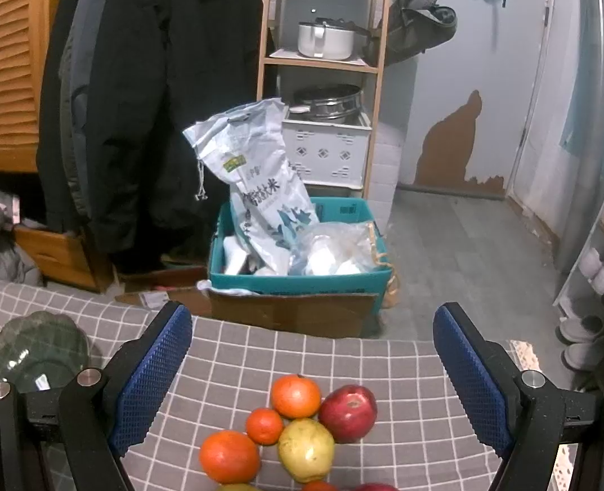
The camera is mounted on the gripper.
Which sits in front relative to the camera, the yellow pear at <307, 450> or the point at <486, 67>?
the yellow pear at <307, 450>
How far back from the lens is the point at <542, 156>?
1447 mm
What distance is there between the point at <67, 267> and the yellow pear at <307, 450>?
979 mm
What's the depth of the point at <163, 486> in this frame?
302 mm
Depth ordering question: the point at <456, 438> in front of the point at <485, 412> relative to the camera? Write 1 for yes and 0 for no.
0
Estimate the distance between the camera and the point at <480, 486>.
310 mm
